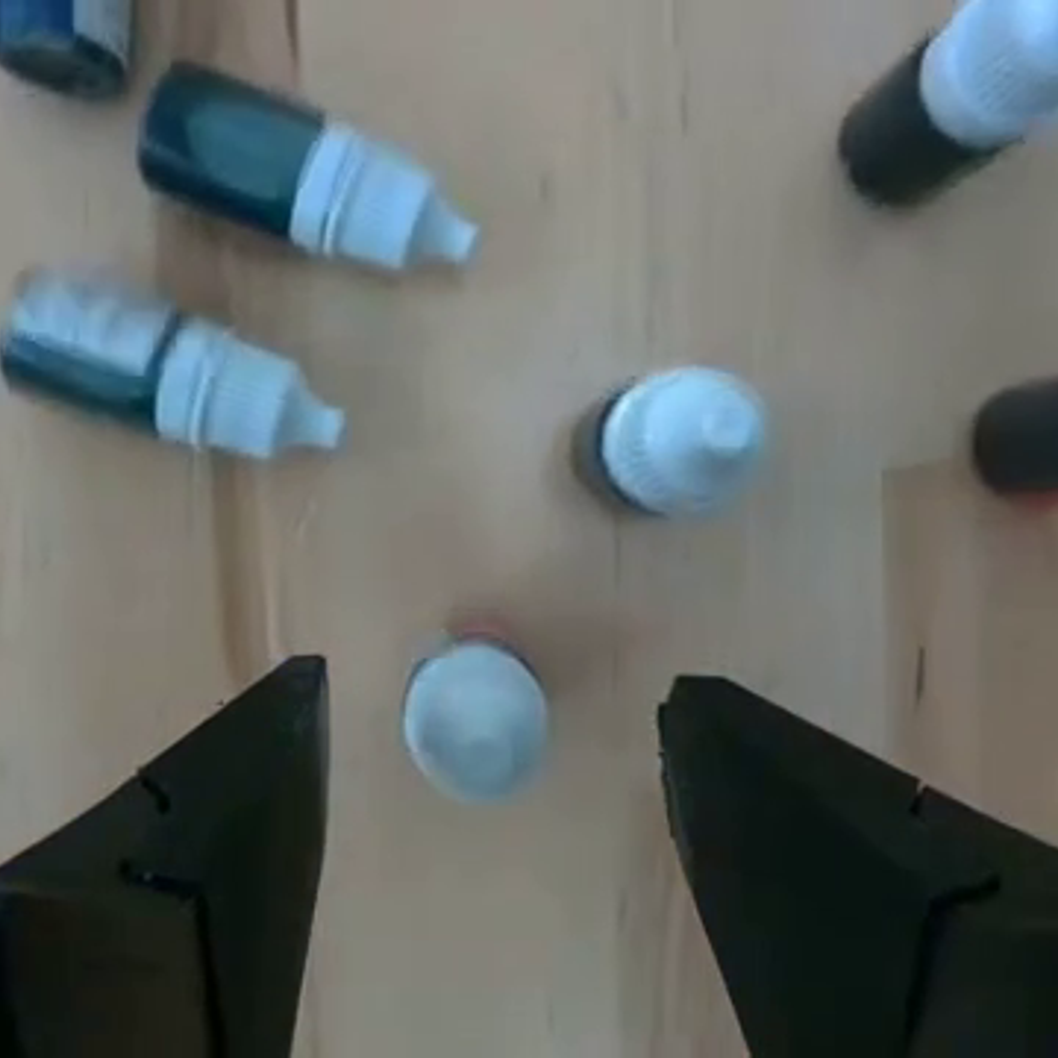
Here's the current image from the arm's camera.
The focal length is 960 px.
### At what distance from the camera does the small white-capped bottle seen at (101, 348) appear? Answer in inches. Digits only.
5.1

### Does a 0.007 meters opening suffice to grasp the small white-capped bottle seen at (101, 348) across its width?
No.

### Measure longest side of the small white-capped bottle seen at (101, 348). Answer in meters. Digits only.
0.048

